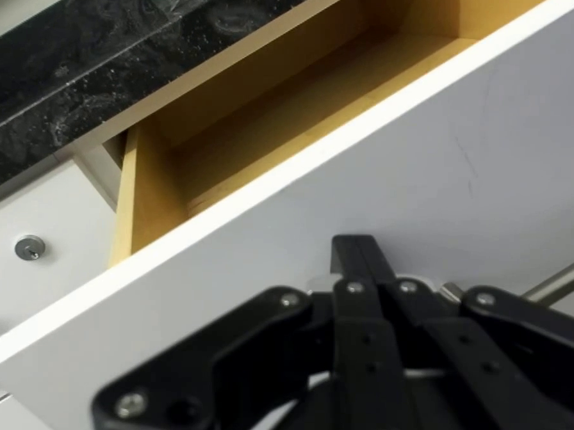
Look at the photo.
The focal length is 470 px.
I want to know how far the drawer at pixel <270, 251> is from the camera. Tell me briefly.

I'd estimate 6.2 inches.

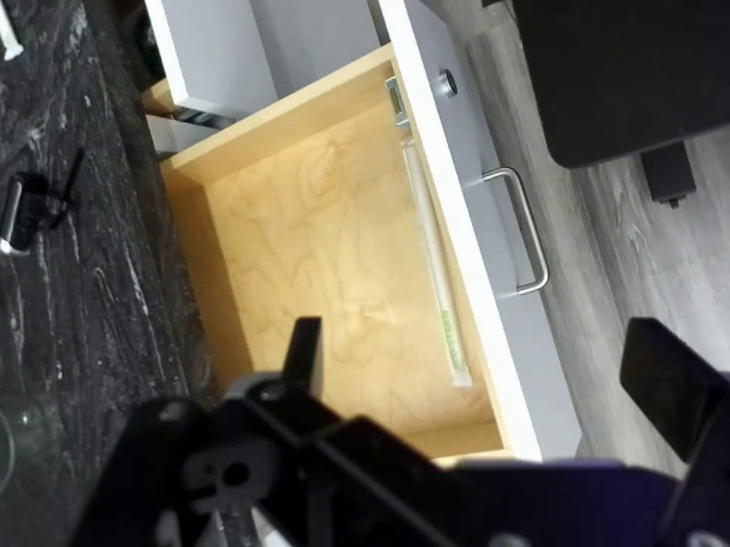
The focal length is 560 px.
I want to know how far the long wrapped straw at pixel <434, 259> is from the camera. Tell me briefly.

I'd estimate 20.5 inches.

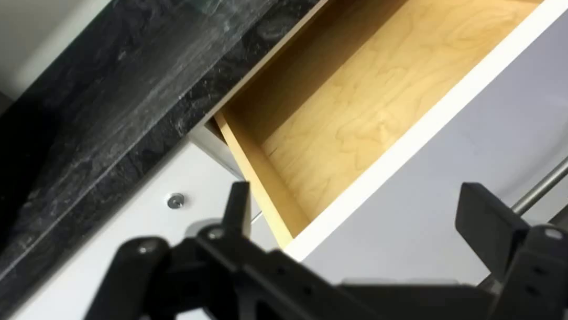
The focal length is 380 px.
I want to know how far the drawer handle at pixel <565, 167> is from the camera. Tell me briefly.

I'd estimate 9.7 inches.

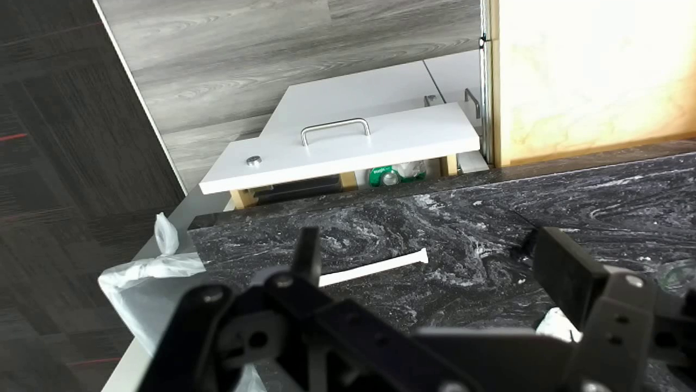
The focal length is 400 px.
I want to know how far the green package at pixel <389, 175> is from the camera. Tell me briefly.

I'd estimate 26.0 inches.

